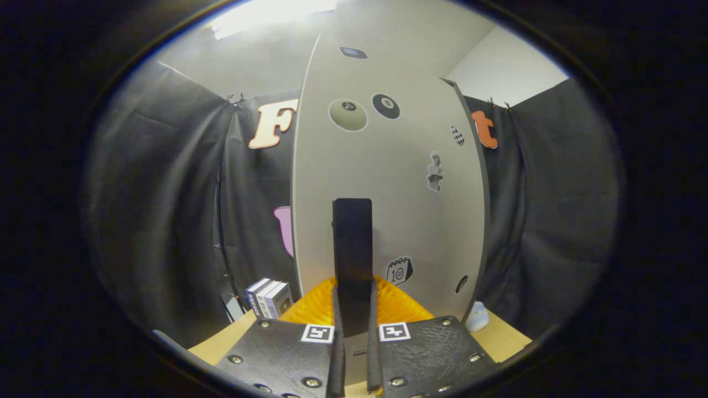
The distance from the camera to point <272, 103> is 74 cm.
The distance separating point <241, 147> and point <233, 284> is roughly 78 cm.
Point <495, 301> lies at roughly 79 cm from the camera.
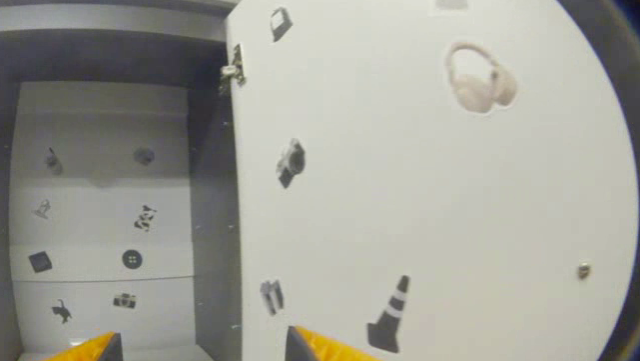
The distance from the camera to point <156, 14> is 35 cm.
The distance separating point <272, 233> and point <369, 69> is roughly 19 cm.
Point <272, 233> lies at roughly 30 cm from the camera.
